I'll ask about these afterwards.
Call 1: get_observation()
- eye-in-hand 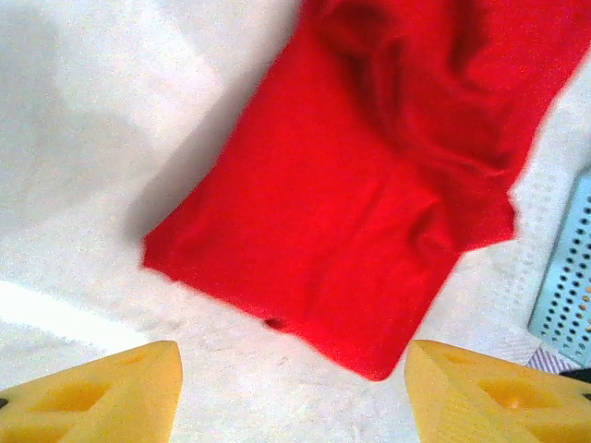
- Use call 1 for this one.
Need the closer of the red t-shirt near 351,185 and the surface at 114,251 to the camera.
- The surface at 114,251
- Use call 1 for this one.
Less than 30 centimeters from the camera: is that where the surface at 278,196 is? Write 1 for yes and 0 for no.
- 1
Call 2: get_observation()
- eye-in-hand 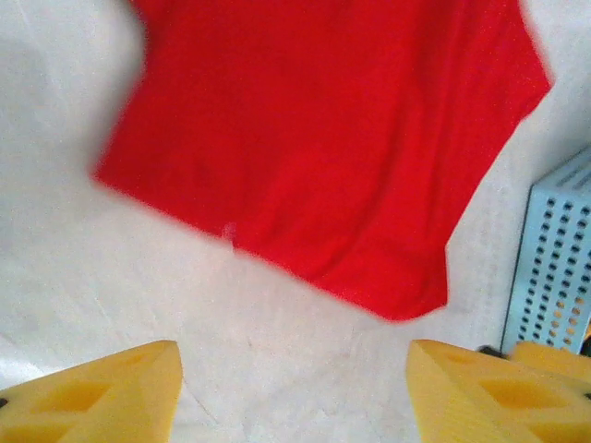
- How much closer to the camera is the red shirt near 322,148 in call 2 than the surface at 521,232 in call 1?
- 21.8 centimeters
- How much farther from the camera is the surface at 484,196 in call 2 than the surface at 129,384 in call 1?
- 26.9 centimeters
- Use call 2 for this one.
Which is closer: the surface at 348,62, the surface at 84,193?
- The surface at 84,193
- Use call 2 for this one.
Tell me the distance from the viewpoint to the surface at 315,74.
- Around 17.7 centimeters
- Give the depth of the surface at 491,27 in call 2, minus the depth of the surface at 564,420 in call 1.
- 20.0 centimeters
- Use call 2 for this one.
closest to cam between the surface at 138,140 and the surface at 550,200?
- The surface at 138,140
